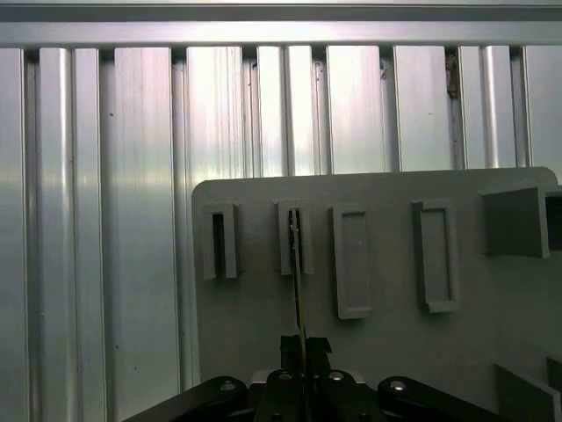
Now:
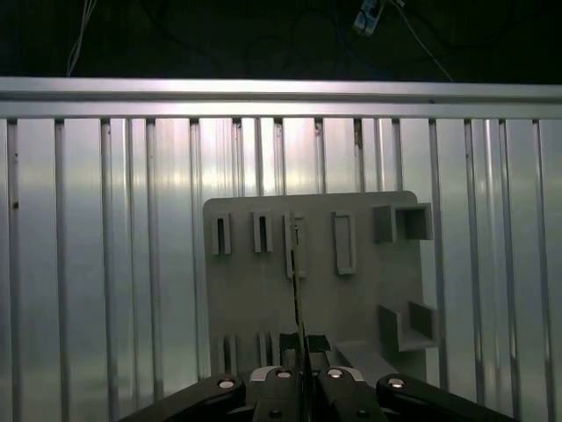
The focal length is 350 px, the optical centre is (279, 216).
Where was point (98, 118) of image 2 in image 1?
[20, 48]
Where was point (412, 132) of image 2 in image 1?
[544, 70]
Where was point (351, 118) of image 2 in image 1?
[441, 46]
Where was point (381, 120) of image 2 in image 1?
[491, 50]
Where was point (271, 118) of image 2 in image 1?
[307, 46]
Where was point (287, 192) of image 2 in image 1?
[335, 172]
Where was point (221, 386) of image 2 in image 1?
on the gripper
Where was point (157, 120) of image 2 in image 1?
[118, 50]
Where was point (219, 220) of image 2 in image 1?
[217, 216]
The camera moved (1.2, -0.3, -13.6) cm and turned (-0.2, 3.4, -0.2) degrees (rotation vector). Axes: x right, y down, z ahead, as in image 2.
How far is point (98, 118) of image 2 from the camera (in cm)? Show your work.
In image 1: (20, 48)
Lens distortion: small
With the camera's turn undone = (20, 48) rotated by (0.2, -3.4, 0.2) degrees = (-14, 37)
Parallax in x = -14 - 98 = -112 px
Pixels from centre = -14 - 279 = -293 px
Depth = (focal length * move right - pixels from centre * move ahead) / parallax = (350 * 1.2 - (-293) * (-13.6)) / (-112) = (420 - 3984.8) / (-112) = -3564.8 / (-112) = 31.8 cm
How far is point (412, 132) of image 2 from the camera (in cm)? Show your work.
In image 1: (544, 70)
Lens distortion: small
With the camera's turn undone = (544, 70) rotated by (0.2, -3.4, 0.2) degrees = (514, 76)
Parallax in x = 514 - 412 = 102 px
Pixels from centre = 514 - 279 = 235 px
Depth = (focal length * move right - pixels from centre * move ahead) / parallax = (350 * 1.2 - 235 * (-13.6)) / 102 = (420 - (-3196)) / 102 = 3616 / 102 = 35.5 cm
